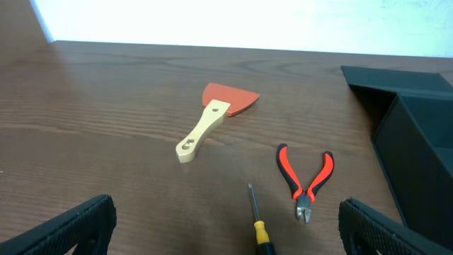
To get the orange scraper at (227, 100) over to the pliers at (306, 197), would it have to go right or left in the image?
right
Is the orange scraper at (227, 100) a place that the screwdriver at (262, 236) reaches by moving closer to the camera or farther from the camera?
farther
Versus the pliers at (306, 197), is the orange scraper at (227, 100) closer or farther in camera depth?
farther
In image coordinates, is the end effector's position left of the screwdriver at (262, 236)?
yes
